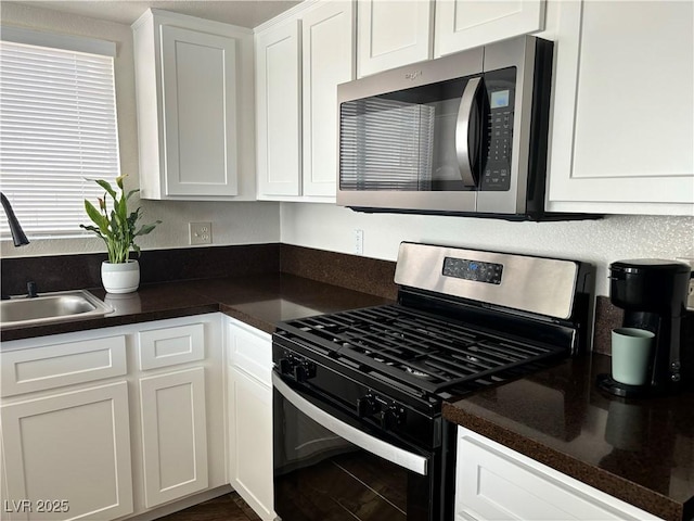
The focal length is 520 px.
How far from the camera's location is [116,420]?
1922 mm

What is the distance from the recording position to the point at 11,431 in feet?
5.68

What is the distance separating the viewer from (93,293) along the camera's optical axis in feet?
7.45

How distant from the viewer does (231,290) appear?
93.0 inches

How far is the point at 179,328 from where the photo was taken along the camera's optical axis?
202 cm

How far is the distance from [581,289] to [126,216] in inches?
73.2

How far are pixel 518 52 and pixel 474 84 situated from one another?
13 cm

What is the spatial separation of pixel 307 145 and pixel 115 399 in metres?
1.22

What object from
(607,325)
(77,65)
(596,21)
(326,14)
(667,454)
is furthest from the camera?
(77,65)

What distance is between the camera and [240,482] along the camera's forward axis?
2.14 meters

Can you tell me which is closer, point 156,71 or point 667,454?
point 667,454

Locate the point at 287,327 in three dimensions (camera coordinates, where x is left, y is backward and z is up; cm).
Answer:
(20, -171, -22)

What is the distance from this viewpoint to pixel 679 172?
3.36 feet

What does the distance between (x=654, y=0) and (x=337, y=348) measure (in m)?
1.10

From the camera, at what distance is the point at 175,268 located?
8.47ft

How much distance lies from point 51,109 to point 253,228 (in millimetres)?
1076

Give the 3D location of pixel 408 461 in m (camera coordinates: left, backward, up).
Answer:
(-0.14, -1.18, -0.46)

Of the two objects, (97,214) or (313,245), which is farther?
(313,245)

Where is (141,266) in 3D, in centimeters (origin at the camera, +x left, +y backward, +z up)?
(99, -249, -3)

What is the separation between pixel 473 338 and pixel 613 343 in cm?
46

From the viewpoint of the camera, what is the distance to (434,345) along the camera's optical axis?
4.91 ft

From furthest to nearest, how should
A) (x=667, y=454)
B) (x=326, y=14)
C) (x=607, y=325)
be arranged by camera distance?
(x=326, y=14)
(x=607, y=325)
(x=667, y=454)

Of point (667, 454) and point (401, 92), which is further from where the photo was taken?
point (401, 92)
